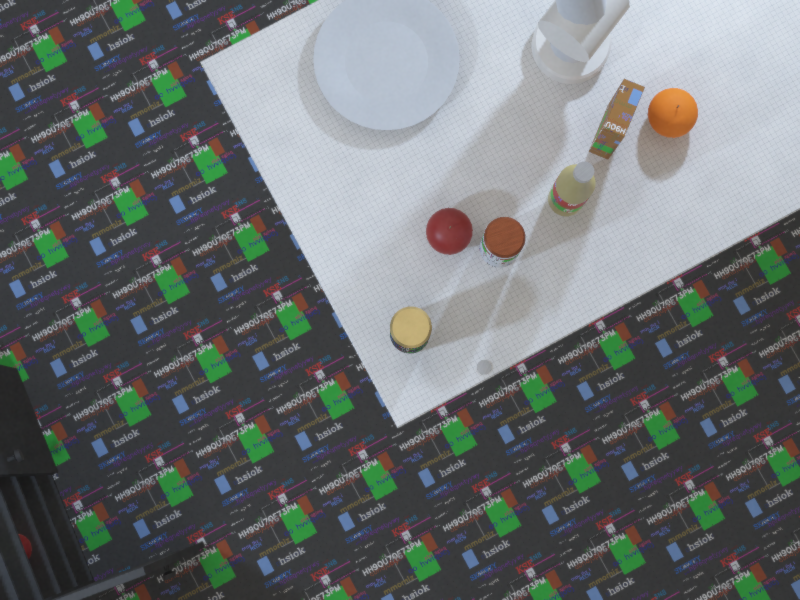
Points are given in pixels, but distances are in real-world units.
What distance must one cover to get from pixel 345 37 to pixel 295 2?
928mm

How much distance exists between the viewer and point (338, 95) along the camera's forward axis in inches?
95.11

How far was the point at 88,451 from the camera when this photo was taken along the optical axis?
10.511ft

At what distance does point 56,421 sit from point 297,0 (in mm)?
1097

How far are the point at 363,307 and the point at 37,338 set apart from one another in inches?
44.31

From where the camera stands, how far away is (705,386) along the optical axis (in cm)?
322.9

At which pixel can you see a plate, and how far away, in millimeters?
(386, 61), 2435 millimeters

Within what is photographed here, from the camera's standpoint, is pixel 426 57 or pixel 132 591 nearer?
pixel 426 57

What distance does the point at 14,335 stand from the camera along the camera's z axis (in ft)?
10.600

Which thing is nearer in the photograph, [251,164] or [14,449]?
[14,449]

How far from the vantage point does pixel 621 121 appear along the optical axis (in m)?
2.254

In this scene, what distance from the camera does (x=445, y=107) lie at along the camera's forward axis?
7.977 feet

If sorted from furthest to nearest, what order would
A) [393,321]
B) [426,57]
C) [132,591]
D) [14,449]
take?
1. [132,591]
2. [14,449]
3. [426,57]
4. [393,321]

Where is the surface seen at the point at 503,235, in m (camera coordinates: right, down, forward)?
(0.163, -0.102, 2.285)

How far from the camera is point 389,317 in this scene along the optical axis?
7.846 feet

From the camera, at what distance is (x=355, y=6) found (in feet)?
7.975

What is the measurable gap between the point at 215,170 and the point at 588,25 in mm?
1274

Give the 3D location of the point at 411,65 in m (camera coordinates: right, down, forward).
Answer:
(0.019, -0.394, 2.435)
